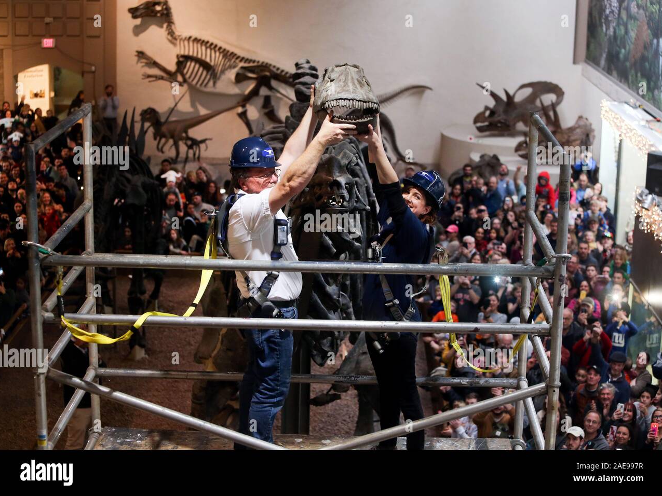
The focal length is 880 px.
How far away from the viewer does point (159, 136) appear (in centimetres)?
1573

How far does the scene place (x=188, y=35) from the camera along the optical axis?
15.9m

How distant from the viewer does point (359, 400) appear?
7949mm

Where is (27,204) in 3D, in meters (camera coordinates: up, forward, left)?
(0.20, 3.99, 1.38)

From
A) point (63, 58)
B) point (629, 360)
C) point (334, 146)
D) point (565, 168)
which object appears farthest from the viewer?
point (63, 58)

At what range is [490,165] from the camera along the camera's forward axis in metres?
15.0

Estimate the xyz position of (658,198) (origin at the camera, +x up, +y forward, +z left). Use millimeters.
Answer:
(583, 10411, -3889)

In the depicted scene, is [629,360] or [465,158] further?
[465,158]

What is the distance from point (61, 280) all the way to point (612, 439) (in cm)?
493

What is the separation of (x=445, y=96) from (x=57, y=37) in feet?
22.8

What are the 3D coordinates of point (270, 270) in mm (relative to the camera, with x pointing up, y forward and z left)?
(-101, 4008, 278)

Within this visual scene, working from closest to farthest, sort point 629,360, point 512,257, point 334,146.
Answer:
point 334,146 → point 629,360 → point 512,257

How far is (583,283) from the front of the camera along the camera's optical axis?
9544 mm

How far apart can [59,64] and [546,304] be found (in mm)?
12583

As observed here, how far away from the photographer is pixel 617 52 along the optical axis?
14066mm

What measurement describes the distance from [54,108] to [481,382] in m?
12.2

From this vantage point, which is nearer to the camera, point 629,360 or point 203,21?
point 629,360

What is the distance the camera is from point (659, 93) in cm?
1179

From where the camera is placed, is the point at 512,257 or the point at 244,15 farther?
the point at 244,15

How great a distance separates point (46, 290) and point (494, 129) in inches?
337

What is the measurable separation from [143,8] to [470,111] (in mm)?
6202

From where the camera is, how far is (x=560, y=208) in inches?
162

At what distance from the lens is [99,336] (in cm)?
437
